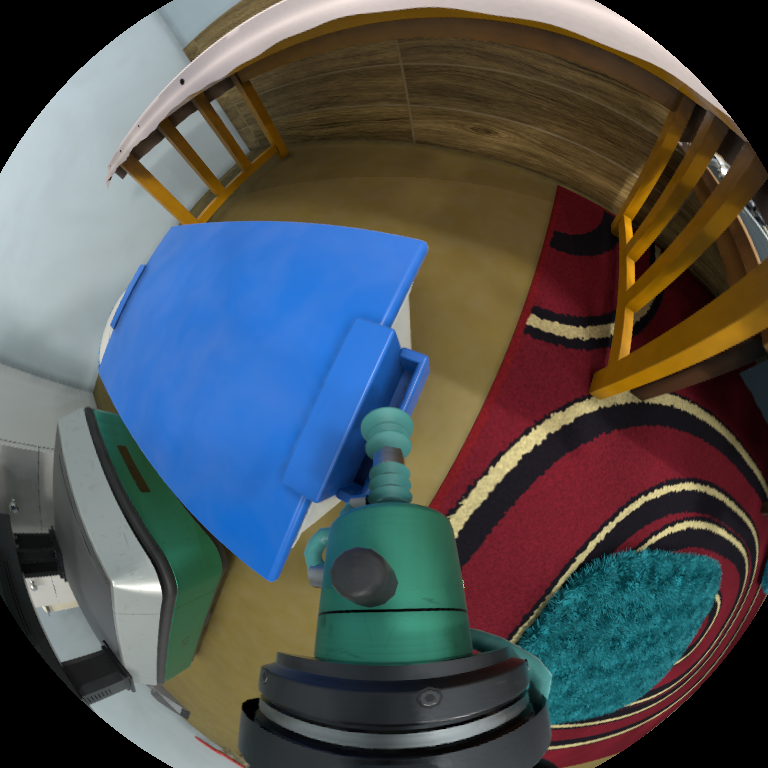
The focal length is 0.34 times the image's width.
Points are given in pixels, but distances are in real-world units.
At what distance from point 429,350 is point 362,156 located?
2.038ft

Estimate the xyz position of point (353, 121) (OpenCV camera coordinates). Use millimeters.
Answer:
(-91, -783, 505)

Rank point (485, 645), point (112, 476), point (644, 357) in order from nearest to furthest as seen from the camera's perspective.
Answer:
point (485, 645) < point (644, 357) < point (112, 476)

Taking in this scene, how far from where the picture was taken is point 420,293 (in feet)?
1.333

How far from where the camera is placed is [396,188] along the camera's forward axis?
18.93 inches

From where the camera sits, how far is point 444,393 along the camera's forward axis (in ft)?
1.194

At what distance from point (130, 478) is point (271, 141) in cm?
99.9

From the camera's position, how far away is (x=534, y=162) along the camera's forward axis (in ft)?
1.335

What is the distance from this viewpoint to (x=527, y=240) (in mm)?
395

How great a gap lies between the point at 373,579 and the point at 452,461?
32.4cm

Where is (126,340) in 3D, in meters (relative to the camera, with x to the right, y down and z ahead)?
(-0.310, -0.052, 0.207)

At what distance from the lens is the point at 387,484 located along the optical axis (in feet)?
0.287

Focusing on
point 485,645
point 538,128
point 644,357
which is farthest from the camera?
point 538,128

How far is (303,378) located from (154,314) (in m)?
0.218

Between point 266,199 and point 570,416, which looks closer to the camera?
point 570,416

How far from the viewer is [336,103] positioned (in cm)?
44.6

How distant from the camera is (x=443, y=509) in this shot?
32.4 centimetres

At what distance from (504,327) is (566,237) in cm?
27.1

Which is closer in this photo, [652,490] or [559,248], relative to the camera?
[652,490]

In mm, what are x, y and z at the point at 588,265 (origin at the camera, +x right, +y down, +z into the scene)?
(387, -224, 358)

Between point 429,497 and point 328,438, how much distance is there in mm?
259

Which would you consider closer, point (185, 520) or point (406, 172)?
point (185, 520)

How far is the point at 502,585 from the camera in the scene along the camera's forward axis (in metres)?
0.278
